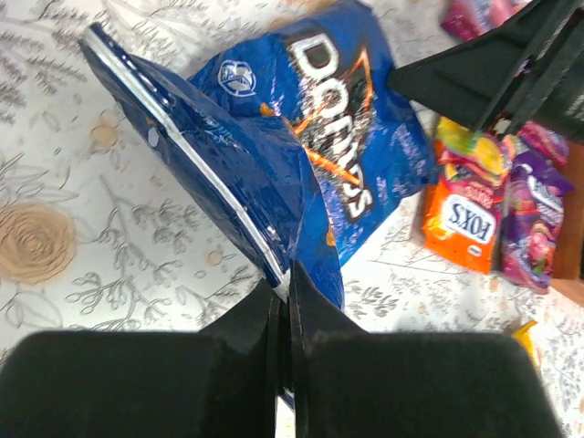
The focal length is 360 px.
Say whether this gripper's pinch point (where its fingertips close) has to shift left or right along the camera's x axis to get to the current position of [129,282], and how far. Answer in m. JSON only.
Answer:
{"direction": "left", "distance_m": 0.088}

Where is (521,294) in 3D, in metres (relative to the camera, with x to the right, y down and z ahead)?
(0.308, 0.095, 0.475)

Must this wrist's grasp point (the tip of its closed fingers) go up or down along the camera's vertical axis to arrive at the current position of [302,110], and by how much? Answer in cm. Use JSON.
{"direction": "up", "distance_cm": 8.8}

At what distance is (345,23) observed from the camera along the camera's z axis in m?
0.242

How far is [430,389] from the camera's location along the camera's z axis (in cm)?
3.1

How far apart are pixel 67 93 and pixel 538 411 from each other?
220mm

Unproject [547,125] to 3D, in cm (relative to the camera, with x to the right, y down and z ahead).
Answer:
(18.0, -7.0, 25.0)

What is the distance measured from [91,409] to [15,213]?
7.16 inches

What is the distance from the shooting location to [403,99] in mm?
284

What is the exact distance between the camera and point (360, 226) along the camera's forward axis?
0.881 feet

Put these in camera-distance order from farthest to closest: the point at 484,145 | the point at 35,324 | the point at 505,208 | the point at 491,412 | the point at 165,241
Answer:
the point at 505,208, the point at 484,145, the point at 165,241, the point at 35,324, the point at 491,412

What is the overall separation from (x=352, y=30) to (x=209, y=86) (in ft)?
0.397

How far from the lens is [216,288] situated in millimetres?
227

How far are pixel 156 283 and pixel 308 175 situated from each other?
0.366ft

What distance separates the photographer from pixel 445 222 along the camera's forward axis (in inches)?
13.48

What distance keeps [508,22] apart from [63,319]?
30.8 centimetres

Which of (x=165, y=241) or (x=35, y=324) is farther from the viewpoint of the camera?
(x=165, y=241)

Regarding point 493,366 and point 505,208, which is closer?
point 493,366

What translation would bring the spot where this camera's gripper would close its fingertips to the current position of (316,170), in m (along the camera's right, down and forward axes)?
(0.018, -0.053, 0.080)

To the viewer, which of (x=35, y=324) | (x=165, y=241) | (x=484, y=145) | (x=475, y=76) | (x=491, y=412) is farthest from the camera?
(x=484, y=145)

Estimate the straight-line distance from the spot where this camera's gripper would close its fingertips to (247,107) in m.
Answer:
0.097

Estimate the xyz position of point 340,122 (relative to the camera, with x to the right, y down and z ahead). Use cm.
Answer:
(3.1, -6.8, 23.8)

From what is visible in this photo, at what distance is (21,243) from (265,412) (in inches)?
6.49

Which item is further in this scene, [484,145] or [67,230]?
[484,145]

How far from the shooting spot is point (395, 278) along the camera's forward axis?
32.6 cm

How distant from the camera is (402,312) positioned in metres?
0.332

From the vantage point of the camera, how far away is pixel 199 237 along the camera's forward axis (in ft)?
0.723
